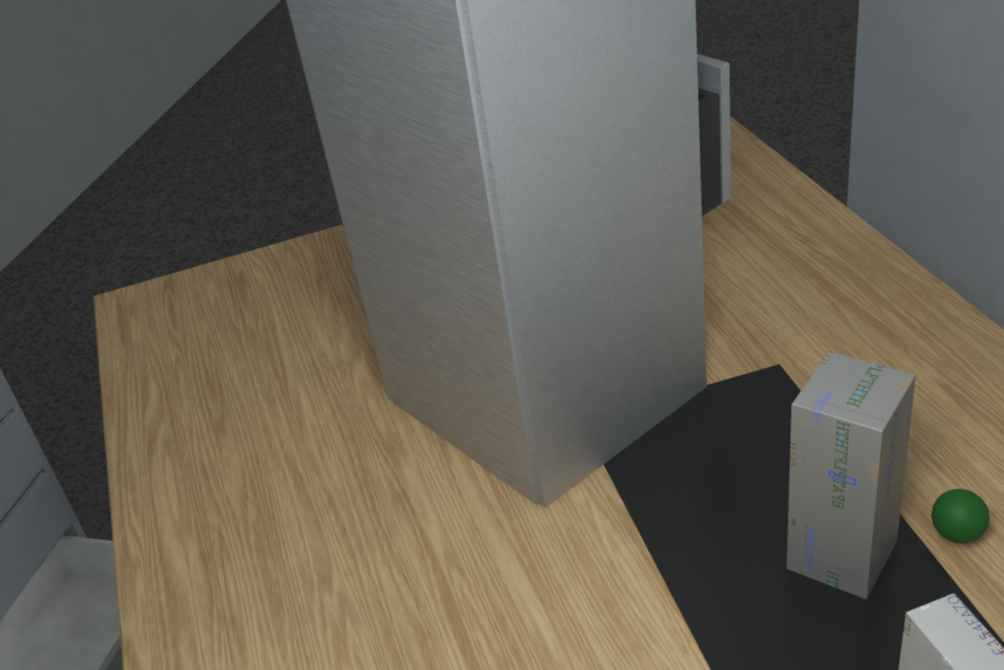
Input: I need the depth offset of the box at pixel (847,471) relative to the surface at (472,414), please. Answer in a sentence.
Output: That's about -21.6 cm.
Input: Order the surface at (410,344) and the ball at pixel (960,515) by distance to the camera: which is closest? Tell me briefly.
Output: The ball at pixel (960,515), by the look of it.
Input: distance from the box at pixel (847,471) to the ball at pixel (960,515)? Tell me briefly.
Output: approx 15.0 cm
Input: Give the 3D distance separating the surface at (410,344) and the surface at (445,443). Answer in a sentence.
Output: My estimate is 11.8 cm.
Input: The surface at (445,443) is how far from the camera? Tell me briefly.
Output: 114.9 cm or so.
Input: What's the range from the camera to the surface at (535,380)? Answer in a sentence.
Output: It's about 97.0 cm away.
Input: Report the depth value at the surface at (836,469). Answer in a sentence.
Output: I'd say 85.9 cm.
